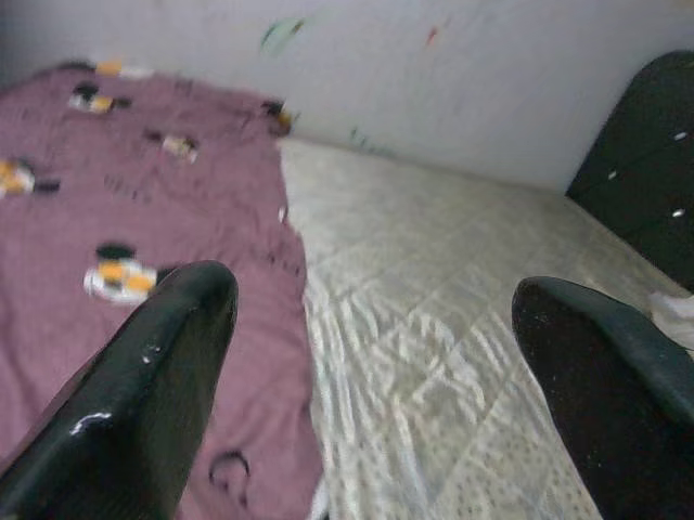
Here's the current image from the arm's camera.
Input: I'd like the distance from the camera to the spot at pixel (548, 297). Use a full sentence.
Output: The distance from the camera to the spot at pixel (548, 297) is 88 millimetres.
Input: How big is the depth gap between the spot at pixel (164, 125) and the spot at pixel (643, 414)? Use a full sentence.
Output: Behind the spot at pixel (643, 414), at a greater camera distance, sits the spot at pixel (164, 125), by 970 millimetres.
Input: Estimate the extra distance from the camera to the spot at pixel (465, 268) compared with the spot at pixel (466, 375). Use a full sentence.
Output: The front-to-back separation from the spot at pixel (466, 375) back to the spot at pixel (465, 268) is 292 millimetres.
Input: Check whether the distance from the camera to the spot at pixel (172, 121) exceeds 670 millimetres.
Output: Yes
